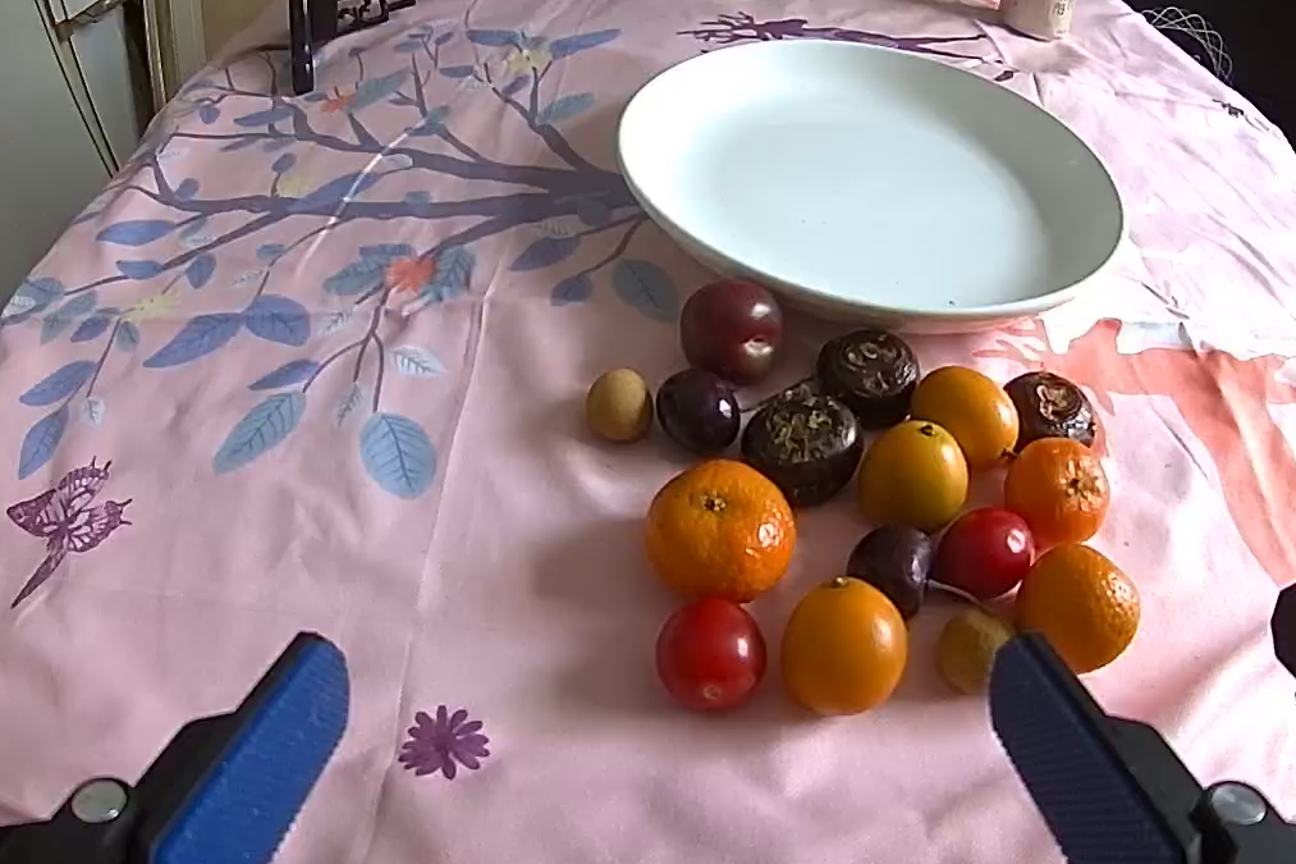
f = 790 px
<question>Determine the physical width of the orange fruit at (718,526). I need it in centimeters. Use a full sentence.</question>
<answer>To fit around the orange fruit at (718,526), the fingers should spread 4.4cm.</answer>
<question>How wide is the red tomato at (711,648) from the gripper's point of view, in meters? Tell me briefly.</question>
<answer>In reality, the red tomato at (711,648) is 0.030m wide.</answer>
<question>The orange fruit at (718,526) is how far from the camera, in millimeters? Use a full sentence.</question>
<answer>The camera is separated from the orange fruit at (718,526) by 222mm.</answer>
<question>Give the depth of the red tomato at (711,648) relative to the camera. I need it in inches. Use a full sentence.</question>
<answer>The red tomato at (711,648) has a depth from the camera of 8.1in.</answer>
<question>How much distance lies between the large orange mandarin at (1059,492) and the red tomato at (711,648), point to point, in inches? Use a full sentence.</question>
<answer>As the crow flies, the large orange mandarin at (1059,492) to the red tomato at (711,648) is 4.9in.</answer>
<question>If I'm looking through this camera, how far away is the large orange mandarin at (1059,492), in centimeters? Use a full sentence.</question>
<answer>The estimated depth of the large orange mandarin at (1059,492) from the camera is 23.2cm.</answer>
